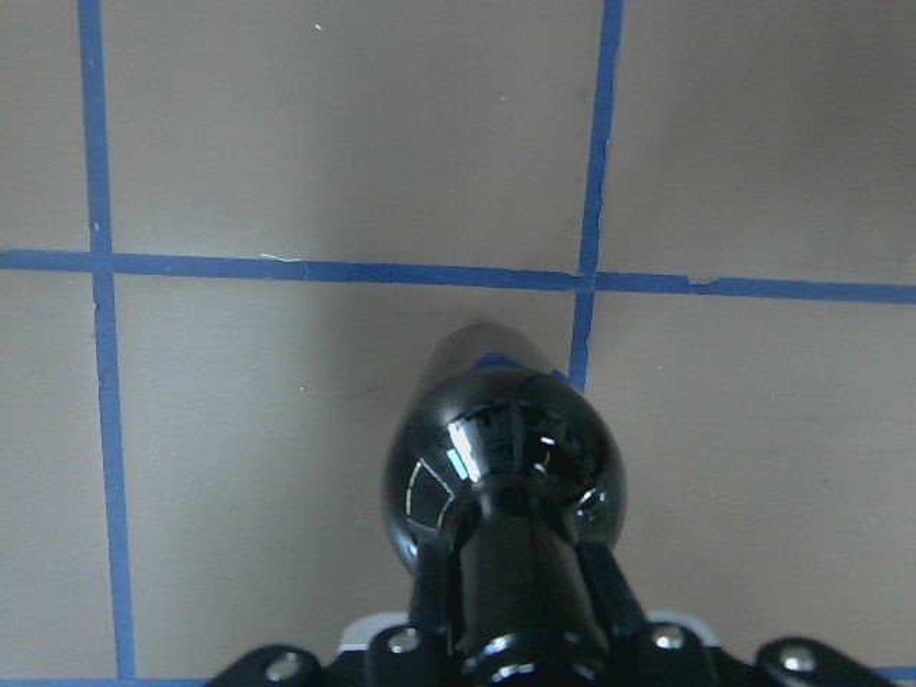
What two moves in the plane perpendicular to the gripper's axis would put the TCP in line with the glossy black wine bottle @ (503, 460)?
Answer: left by 0.1 cm; up by 2.5 cm
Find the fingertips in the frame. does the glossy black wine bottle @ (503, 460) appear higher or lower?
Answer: higher
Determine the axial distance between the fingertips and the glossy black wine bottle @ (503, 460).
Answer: 2.1 cm
